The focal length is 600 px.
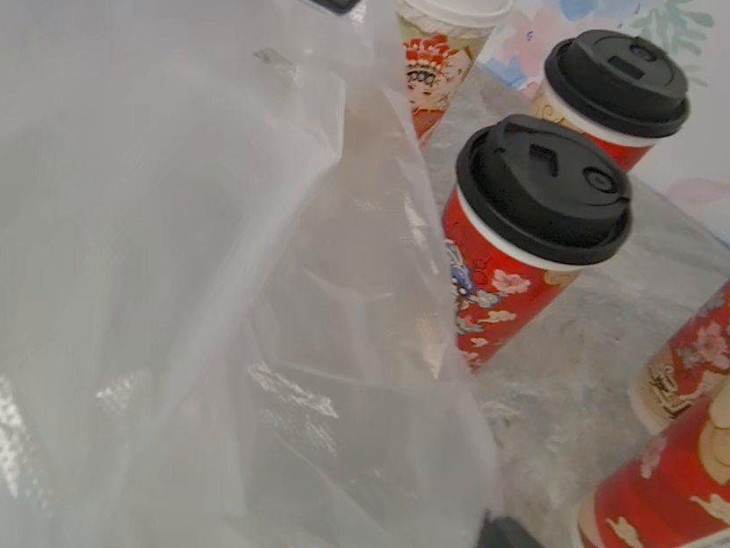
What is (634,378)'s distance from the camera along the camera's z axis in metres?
0.518

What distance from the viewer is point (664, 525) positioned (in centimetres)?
36.2

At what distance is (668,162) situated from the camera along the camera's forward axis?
686 millimetres

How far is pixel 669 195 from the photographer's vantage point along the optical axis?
69.9 cm

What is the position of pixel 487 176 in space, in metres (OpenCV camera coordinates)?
(0.060, -0.049, 0.331)

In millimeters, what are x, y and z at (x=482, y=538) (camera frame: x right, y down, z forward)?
(16, 38, 103)

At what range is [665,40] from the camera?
642 millimetres

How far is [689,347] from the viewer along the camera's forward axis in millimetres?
453

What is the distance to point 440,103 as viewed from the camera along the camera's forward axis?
1.668ft

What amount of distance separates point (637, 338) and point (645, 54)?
218 mm

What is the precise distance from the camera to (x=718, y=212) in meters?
0.677

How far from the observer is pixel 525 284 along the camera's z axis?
13.64 inches

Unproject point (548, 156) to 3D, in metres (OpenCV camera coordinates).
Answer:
(0.095, -0.062, 0.350)
